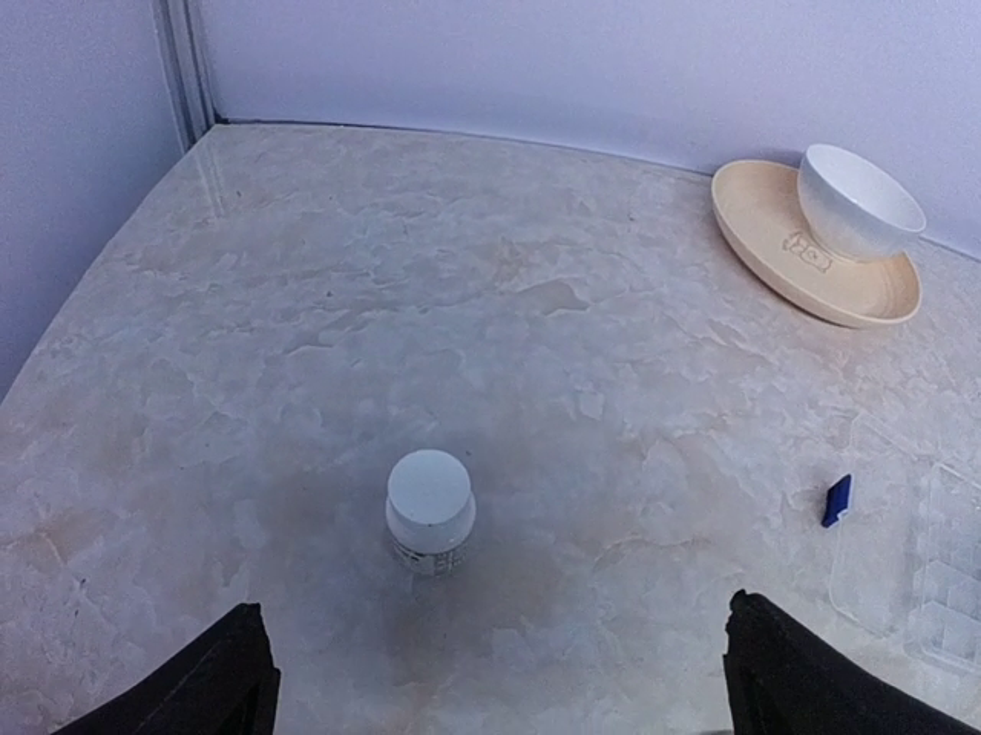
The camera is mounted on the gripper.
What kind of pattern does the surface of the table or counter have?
It has a mottled, marble-like pattern in pale grey and beige.
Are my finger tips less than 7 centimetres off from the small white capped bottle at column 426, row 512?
No.
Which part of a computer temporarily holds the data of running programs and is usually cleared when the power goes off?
RAM (main memory)
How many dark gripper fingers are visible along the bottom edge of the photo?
Two dark gripper fingers are visible.
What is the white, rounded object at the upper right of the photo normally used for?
Holding food or liquid
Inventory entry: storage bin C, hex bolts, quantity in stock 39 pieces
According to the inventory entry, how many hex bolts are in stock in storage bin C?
39 pieces
